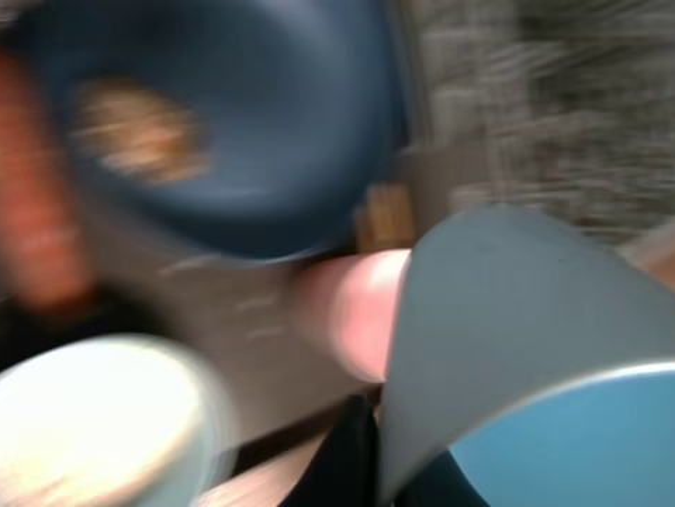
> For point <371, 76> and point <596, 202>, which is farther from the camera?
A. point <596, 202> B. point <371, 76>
A
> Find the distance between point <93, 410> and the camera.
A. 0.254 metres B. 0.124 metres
A
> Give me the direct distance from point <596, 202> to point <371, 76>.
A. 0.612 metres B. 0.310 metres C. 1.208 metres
B
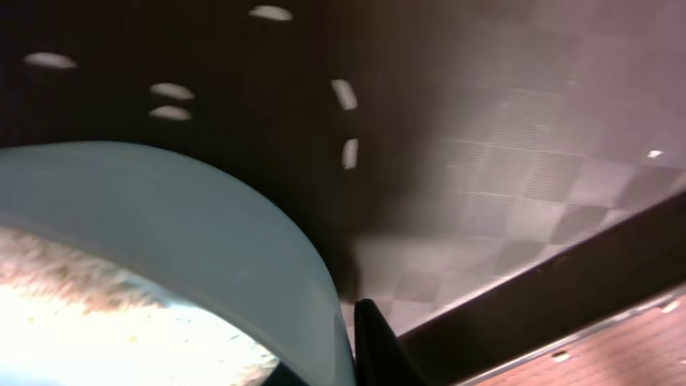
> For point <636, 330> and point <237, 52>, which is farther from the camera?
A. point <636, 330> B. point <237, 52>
A
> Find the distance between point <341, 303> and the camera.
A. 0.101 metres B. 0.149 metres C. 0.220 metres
A
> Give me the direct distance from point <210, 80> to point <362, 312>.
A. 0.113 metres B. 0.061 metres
B
